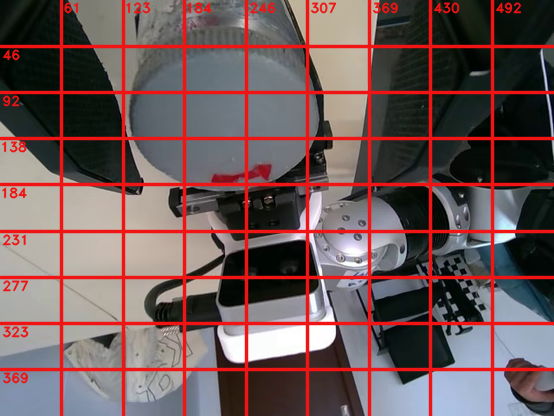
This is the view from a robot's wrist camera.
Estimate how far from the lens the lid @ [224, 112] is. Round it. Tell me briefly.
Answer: About 0.08 m.
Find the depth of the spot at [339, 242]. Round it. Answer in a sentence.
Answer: The depth is 0.25 m.
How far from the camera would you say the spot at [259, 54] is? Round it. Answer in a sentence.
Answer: I'd estimate 0.07 m.
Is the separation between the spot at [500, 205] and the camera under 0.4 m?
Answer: yes
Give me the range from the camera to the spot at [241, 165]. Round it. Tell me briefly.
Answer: 0.09 m, roughly.
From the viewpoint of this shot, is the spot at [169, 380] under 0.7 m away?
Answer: no
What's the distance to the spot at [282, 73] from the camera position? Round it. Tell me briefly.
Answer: Depth: 0.07 m.
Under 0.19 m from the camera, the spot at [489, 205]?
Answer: no
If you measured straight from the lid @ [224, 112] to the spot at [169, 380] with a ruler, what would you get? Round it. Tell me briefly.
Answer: Straight line: 1.41 m.
